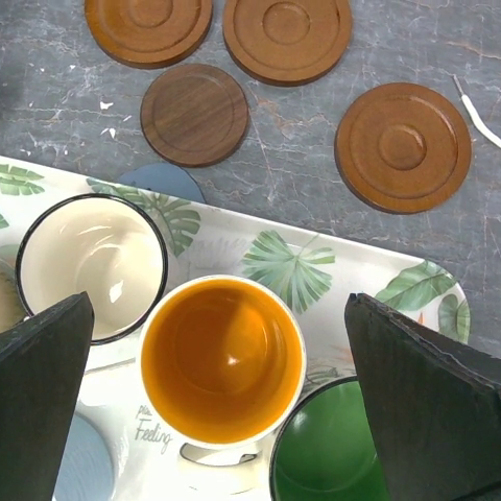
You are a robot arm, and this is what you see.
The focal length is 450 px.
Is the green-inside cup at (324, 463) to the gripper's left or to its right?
Compared with the jaws, the green-inside cup at (324, 463) is off to the right.
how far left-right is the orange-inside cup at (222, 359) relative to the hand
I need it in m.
To be in line with the orange-inside cup at (222, 359), the fingertips should slide 0.002 m to the right.
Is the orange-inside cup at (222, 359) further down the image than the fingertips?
Yes.
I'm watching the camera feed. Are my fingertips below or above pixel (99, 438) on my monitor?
In the camera image, the fingertips are above pixel (99, 438).
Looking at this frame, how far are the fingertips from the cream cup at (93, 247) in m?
Measured from the fingertips, the cream cup at (93, 247) is 0.176 m away.
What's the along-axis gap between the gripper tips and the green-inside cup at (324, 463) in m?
To be level with the green-inside cup at (324, 463), the gripper must still advance 0.006 m.
